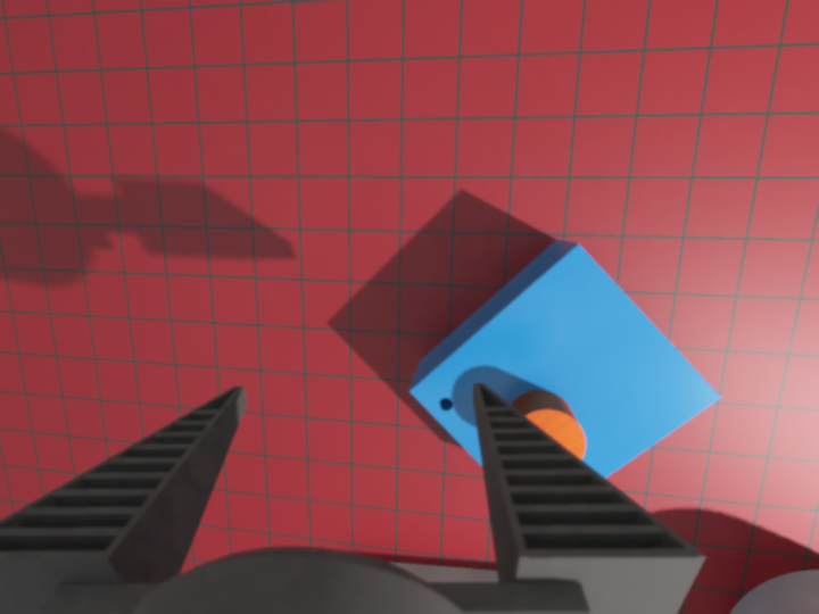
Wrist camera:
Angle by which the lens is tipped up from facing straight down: 14°
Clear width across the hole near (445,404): 6 millimeters
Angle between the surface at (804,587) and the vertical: 8°
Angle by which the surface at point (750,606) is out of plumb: 8°
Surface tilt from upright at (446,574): 0°
